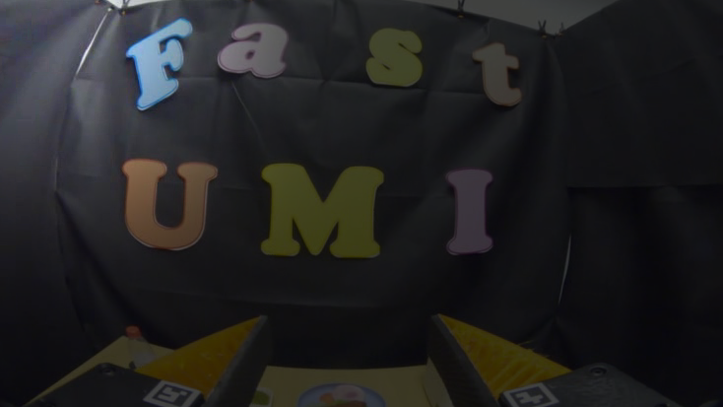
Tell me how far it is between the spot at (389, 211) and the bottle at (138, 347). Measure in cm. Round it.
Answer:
80 cm.
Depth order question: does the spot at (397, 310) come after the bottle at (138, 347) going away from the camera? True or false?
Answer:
True.
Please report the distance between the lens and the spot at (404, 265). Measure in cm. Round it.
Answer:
93 cm.
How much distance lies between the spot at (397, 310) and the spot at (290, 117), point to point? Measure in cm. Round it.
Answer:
75 cm.
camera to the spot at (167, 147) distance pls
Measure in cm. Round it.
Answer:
86 cm.
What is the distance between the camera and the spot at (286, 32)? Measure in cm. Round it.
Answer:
95 cm.
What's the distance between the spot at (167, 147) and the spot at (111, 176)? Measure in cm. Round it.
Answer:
25 cm.
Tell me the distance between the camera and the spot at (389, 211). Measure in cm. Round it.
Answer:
94 cm.
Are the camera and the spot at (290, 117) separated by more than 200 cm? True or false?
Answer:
False.
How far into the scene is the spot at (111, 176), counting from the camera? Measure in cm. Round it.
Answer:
81 cm.
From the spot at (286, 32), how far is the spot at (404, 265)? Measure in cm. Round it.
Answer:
99 cm.
